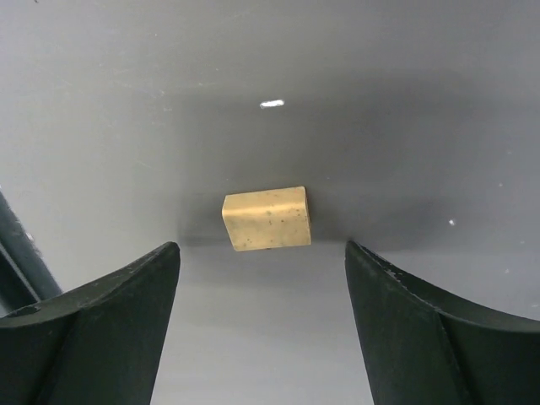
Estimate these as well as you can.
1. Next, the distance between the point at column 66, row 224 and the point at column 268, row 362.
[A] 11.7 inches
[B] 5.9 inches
[B] 5.9 inches
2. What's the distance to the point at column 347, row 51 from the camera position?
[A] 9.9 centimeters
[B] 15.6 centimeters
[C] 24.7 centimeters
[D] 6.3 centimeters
[A] 9.9 centimeters
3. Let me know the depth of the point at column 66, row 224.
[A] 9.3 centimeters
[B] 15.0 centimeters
[B] 15.0 centimeters
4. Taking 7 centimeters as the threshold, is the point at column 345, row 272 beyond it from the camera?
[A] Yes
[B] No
[A] Yes
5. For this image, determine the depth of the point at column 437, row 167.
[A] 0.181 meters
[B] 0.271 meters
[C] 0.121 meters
[C] 0.121 meters
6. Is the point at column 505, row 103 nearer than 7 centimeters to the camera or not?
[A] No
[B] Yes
[A] No
